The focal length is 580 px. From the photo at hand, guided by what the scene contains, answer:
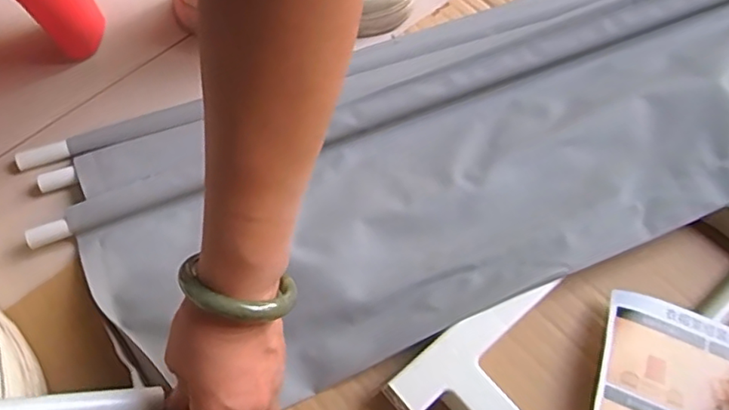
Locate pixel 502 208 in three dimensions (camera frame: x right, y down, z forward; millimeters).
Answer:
(109, 1, 496)

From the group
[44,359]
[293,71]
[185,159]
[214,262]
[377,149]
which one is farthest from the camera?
[377,149]

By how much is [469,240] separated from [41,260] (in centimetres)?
35.4

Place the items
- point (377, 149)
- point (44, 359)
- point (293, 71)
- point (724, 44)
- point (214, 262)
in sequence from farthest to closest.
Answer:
1. point (724, 44)
2. point (377, 149)
3. point (44, 359)
4. point (214, 262)
5. point (293, 71)

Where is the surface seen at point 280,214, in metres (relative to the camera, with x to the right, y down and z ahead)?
(-0.044, 0.004, 0.295)

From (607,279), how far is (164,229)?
36.6cm

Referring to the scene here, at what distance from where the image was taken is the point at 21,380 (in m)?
0.387

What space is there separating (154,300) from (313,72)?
0.888 feet

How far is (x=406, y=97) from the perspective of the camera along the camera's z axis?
53.8cm

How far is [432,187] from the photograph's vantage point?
19.96 inches

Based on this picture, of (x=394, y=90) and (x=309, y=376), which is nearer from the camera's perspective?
(x=309, y=376)

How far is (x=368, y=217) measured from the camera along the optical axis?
48.8 cm

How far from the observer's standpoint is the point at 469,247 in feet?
1.578

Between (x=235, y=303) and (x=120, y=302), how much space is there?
177mm

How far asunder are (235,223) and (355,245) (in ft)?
0.629

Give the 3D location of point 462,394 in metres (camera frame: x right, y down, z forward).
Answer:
(0.065, 0.131, 0.425)

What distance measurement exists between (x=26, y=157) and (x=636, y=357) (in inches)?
20.52

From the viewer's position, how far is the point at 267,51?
246 mm

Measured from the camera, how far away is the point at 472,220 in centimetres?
49.1

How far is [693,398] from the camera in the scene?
45.8 centimetres

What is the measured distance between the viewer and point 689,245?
54.8 centimetres

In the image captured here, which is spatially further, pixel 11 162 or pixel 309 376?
pixel 11 162
